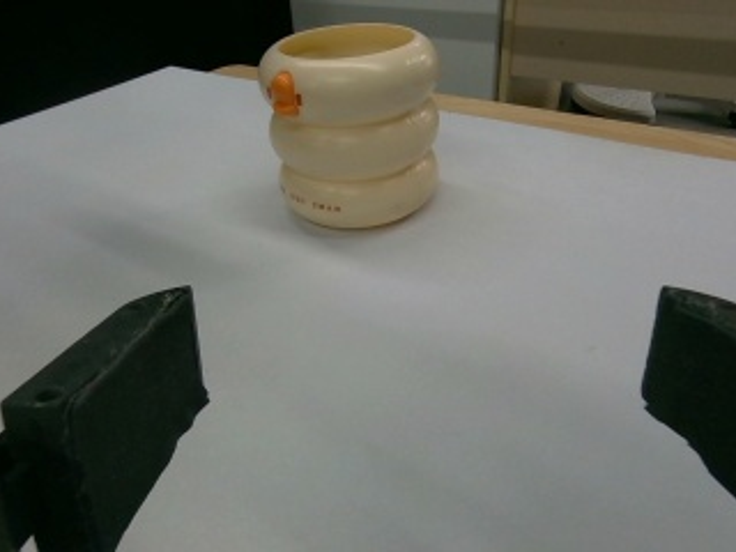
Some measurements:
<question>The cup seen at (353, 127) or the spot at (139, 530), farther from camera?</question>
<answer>Probably the cup seen at (353, 127).</answer>
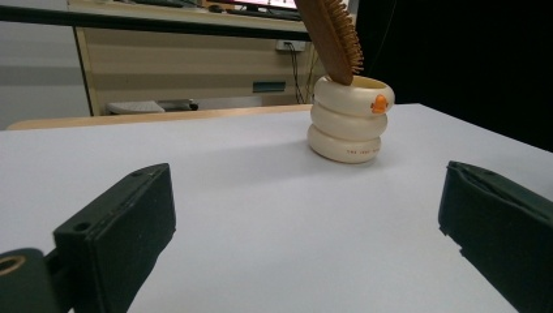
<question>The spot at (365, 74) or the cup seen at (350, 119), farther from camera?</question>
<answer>Probably the spot at (365, 74).</answer>
